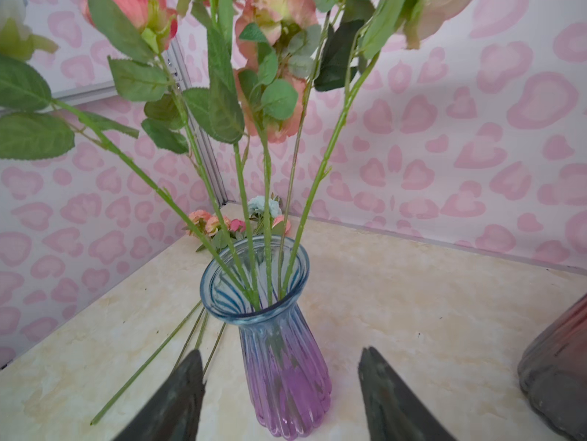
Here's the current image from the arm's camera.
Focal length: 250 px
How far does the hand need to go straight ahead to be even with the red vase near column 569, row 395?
7.6 cm.
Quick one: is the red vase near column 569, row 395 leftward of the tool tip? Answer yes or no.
No.
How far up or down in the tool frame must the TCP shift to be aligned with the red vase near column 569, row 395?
15.9 cm down.
